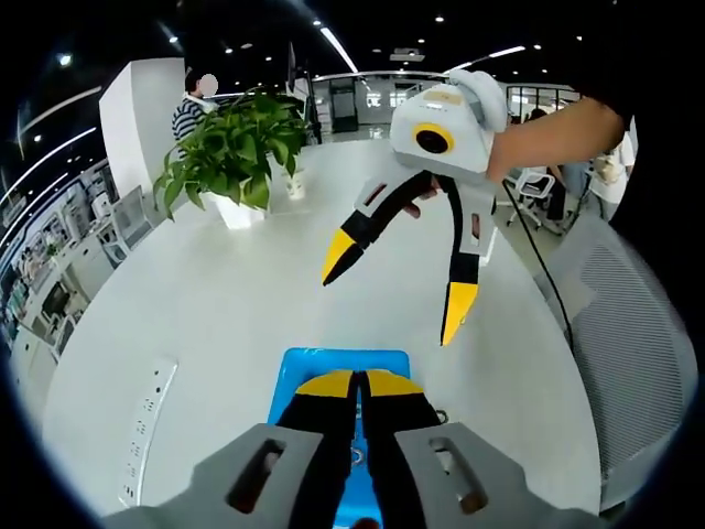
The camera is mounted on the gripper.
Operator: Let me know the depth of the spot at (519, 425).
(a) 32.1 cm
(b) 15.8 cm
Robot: b
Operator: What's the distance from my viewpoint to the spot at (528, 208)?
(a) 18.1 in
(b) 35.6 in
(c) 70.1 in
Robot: c
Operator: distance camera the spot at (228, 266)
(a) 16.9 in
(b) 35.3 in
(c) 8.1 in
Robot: a
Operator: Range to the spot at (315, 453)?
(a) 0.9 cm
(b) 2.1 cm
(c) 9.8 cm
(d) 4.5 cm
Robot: d
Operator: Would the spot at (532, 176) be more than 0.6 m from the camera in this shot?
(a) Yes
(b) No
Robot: a
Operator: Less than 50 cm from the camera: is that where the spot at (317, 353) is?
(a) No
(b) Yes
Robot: b
